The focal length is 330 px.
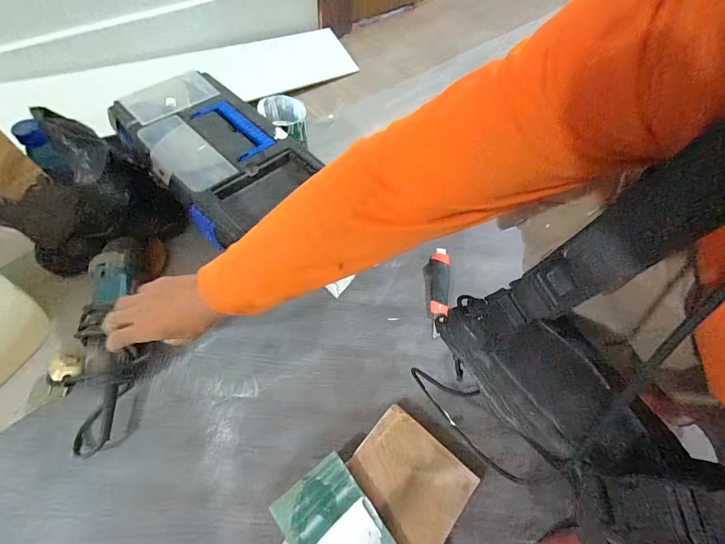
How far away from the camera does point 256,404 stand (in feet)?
1.642

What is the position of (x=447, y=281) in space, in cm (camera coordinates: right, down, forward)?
(15.9, 1.8, 61.7)

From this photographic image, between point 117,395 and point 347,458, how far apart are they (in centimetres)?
34.8

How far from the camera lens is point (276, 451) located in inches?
18.37

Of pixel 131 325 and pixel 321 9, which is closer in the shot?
pixel 131 325

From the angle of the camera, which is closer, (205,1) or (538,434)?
(538,434)

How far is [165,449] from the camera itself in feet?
1.491

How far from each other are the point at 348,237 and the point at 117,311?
1.044 feet

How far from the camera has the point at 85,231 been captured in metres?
0.505

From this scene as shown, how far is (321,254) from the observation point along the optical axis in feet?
1.085

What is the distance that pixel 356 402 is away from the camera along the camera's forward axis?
1.688 ft

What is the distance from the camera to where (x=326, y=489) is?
16.57 inches

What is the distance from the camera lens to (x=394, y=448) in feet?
1.525

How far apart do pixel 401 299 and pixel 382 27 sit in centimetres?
109.9

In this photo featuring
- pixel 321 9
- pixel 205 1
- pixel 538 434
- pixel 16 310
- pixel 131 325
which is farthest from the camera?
pixel 321 9

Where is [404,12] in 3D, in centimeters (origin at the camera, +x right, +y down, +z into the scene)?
(15.0, -92.4, 117.8)

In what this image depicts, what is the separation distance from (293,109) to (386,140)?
1.807ft

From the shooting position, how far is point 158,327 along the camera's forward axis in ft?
1.278

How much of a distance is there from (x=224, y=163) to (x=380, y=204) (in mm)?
338

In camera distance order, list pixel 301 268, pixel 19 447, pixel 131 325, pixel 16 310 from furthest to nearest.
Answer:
pixel 16 310
pixel 19 447
pixel 131 325
pixel 301 268

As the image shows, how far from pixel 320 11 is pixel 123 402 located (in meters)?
1.203

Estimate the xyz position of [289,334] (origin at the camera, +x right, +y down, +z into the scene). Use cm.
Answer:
(-12.3, 10.6, 55.8)

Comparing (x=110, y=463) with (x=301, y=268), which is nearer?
(x=301, y=268)
